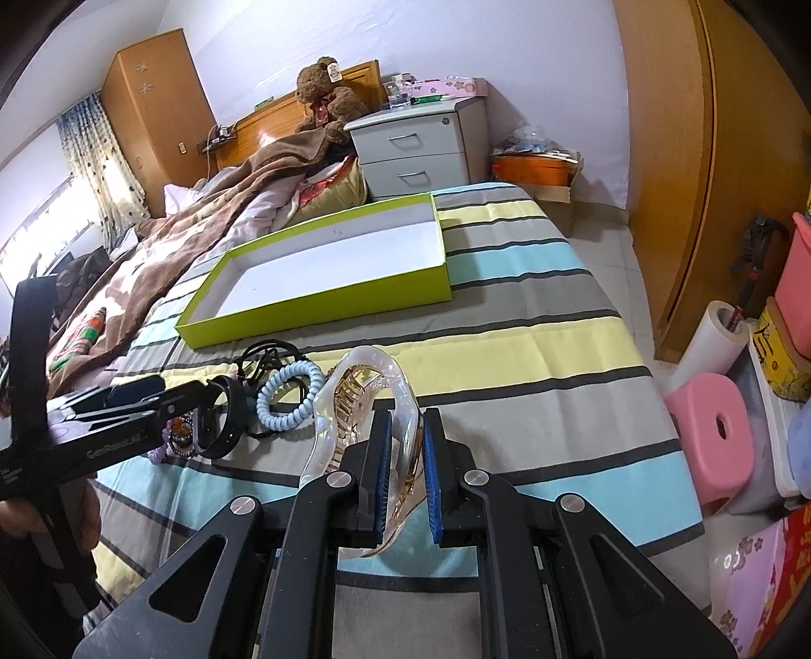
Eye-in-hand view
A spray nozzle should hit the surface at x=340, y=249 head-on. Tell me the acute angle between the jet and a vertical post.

2°.

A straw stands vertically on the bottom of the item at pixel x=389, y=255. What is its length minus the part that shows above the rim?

3.0 centimeters.

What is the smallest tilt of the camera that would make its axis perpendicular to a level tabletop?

47°.

